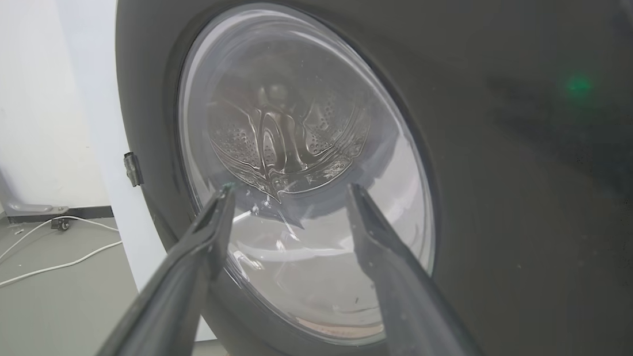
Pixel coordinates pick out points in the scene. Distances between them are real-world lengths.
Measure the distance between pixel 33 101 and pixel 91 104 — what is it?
0.770 meters

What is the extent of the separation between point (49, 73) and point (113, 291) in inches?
27.26

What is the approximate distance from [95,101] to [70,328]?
62.3 cm

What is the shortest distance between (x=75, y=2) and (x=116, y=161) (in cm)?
20.7

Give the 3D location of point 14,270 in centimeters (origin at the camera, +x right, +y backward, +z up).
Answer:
(-93.4, -76.6, -28.8)

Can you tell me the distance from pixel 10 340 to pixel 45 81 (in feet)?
2.405

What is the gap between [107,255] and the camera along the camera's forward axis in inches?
33.76

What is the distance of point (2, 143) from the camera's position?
848mm

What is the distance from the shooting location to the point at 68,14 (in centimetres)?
30.8

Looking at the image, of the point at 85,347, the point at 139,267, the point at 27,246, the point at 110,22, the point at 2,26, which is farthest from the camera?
the point at 27,246

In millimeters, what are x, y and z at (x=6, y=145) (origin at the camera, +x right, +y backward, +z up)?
(-1070, -853, 111)

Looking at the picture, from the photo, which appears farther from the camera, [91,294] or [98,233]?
[98,233]

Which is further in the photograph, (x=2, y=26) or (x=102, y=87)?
(x=2, y=26)

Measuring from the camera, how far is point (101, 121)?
0.366 m

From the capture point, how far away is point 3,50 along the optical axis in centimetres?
72.9

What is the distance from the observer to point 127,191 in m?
0.414

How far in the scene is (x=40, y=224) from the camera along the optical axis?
0.957m

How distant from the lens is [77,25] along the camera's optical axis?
31.5cm

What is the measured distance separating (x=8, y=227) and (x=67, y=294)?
544mm

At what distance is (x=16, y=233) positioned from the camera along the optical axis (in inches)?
36.08

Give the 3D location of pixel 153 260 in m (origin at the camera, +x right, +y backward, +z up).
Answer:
(-0.291, -0.479, -0.148)

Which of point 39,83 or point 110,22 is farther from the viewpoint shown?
point 39,83

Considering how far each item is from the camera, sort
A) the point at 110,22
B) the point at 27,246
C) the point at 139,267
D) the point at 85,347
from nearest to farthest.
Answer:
the point at 110,22 < the point at 139,267 < the point at 85,347 < the point at 27,246
